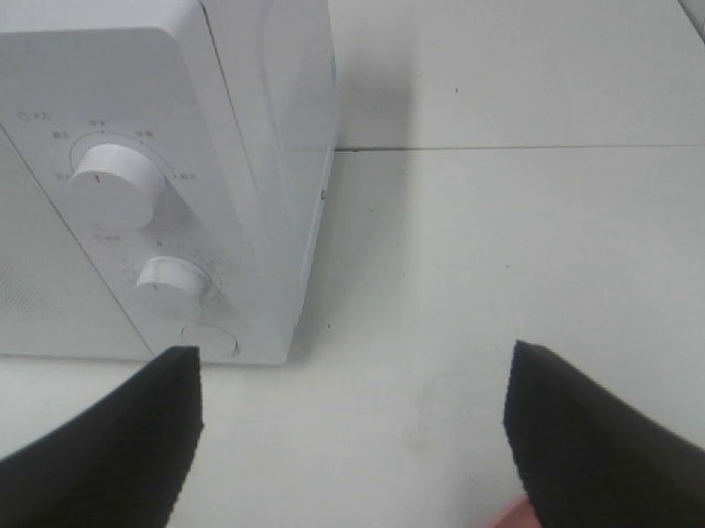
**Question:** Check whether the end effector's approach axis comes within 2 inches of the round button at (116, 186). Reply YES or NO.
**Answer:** NO

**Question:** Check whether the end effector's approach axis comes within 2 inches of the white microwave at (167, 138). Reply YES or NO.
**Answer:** NO

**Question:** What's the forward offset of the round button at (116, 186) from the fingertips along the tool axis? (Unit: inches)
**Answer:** 5.2 inches

